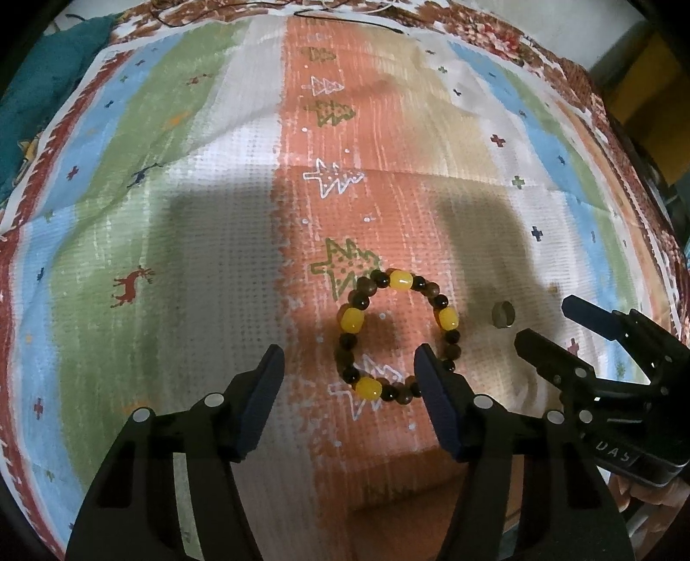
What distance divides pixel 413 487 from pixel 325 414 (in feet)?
0.248

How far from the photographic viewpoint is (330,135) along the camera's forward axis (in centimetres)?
18.4

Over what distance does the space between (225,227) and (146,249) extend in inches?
2.29

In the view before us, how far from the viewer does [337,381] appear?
0.138m

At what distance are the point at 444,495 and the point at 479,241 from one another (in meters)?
0.185

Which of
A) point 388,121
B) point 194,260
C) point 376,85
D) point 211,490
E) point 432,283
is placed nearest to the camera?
point 211,490

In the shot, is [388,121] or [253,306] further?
[388,121]

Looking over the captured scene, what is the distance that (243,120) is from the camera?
0.170 metres

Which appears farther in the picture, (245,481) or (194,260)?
(194,260)

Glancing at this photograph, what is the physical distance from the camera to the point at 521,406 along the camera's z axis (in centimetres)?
15.3

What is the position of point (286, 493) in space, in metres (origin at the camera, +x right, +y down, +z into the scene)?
(-0.034, 0.114, 0.109)

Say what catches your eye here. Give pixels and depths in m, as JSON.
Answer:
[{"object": "striped woven cloth", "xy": [216, 194], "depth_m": 0.154}]

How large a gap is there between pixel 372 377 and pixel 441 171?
0.561ft

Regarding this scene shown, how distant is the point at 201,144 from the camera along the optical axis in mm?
151

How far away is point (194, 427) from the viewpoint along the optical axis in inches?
2.41

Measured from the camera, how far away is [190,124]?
16.5 centimetres

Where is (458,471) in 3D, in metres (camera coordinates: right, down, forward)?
(0.071, 0.122, 0.132)

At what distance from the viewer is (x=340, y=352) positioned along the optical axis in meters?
0.143
